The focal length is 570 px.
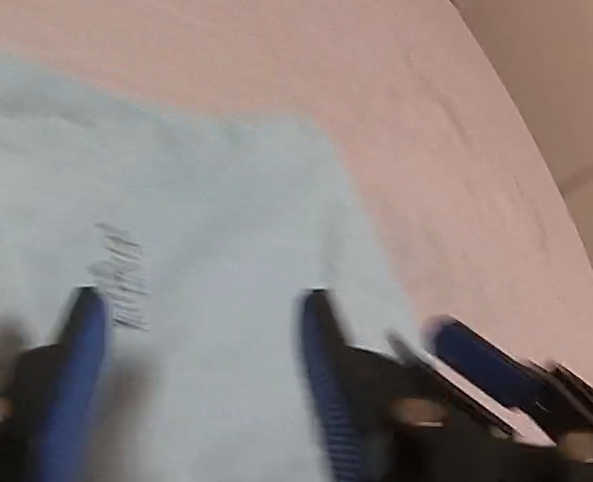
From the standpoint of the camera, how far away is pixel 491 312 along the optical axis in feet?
1.241

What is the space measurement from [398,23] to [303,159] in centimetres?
32.6

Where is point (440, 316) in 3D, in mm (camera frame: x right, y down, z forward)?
(85, 45, 322)

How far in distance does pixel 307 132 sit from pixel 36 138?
0.169m

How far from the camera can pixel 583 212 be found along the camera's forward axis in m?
1.042

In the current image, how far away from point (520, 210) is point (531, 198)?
0.062m

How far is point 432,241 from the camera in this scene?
14.15 inches

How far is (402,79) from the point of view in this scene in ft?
1.525

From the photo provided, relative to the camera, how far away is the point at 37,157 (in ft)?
0.540

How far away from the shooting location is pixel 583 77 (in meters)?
1.006

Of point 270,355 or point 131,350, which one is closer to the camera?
point 131,350

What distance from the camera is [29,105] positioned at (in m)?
0.170

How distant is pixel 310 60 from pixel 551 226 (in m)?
0.409

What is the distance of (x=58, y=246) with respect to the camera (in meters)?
0.158

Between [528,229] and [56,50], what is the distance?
0.475 metres

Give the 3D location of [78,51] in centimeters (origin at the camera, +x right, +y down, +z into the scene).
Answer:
(-8.8, -7.6, 20.6)

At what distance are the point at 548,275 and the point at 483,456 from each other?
1.658ft

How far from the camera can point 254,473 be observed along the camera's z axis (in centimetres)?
17.4

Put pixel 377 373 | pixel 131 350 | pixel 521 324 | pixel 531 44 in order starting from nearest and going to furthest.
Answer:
1. pixel 377 373
2. pixel 131 350
3. pixel 521 324
4. pixel 531 44

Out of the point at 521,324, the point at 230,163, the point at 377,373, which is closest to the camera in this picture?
the point at 377,373

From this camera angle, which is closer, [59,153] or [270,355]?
[59,153]

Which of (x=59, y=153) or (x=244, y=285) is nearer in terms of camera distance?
(x=59, y=153)

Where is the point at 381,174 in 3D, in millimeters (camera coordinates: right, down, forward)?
(54, -40, 348)
